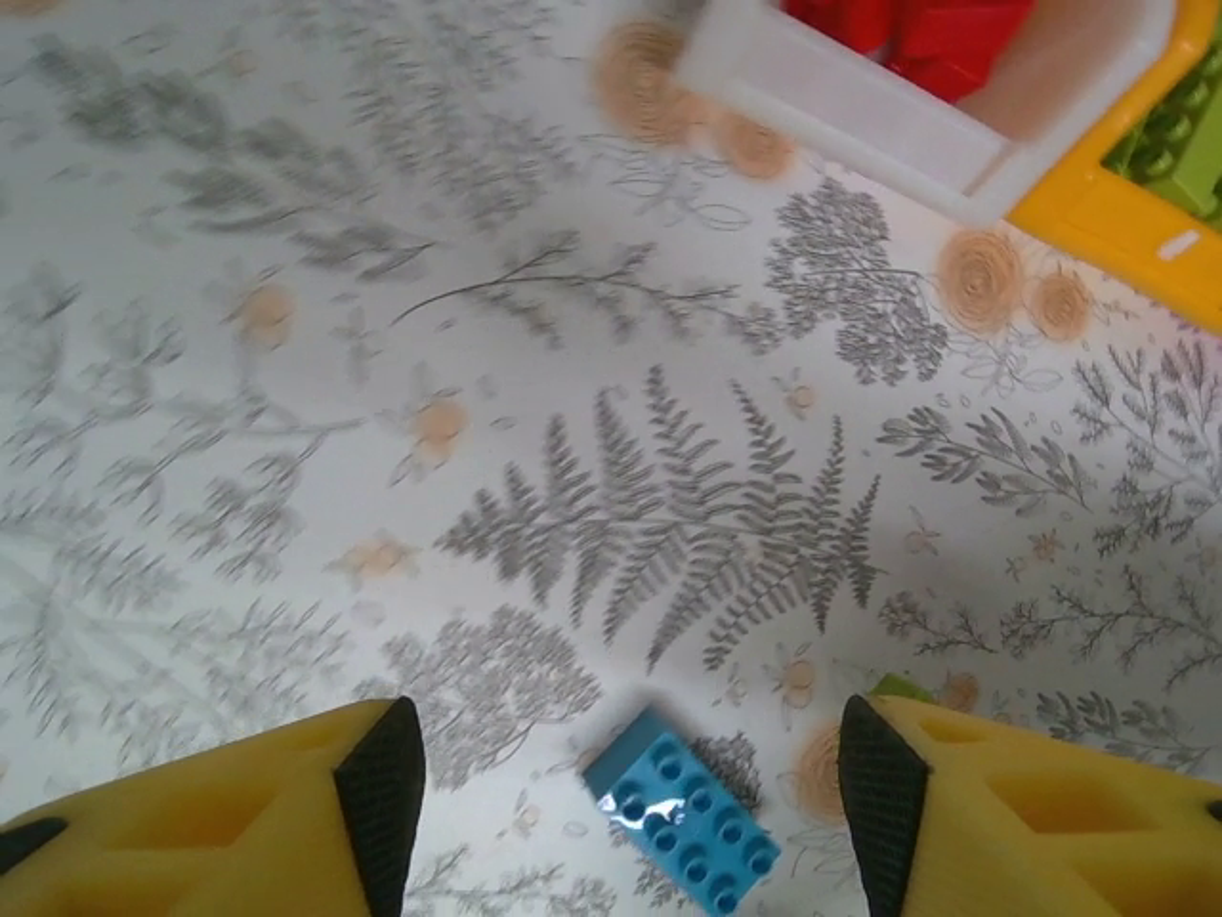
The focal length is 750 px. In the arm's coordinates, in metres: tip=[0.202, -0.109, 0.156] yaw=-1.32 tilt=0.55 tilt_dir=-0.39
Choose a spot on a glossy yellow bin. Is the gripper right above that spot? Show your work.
Glossy yellow bin: at (1100, 218)
Spot straight below the gripper: (468, 565)
Gap right in the image: about 0.212 m
Gap up in the image: about 0.112 m
Image right, in the arm's axes = (cos(yaw), sin(yaw)) = (cos(-1.32), sin(-1.32)) = (0.248, -0.969)
Image up, in the arm's axes = (-sin(yaw), cos(yaw)) = (0.969, 0.248)
Move = gap right * image right + gap up * image up = 0.212 * (0.248, -0.969) + 0.112 * (0.969, 0.248) = (0.161, -0.178) m
Goal = tip + move = (0.202, -0.109) + (0.161, -0.178) = (0.363, -0.287) m
Length of the move = sqrt(0.161^2 + (-0.178)^2) = 0.240 m
Lined up (within 0.02 m)? 0.240 >= 0.02, so no
